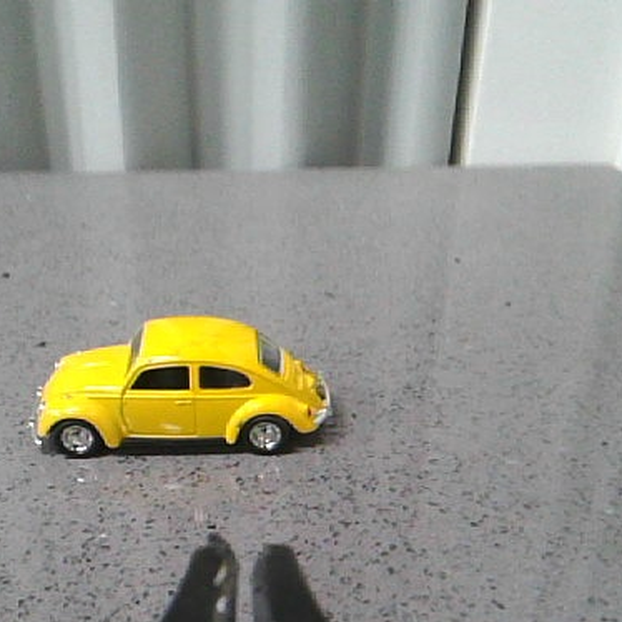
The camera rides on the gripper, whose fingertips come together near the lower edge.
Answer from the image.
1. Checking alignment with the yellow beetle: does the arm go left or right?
left
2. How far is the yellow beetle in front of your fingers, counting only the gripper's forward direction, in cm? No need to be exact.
~17 cm
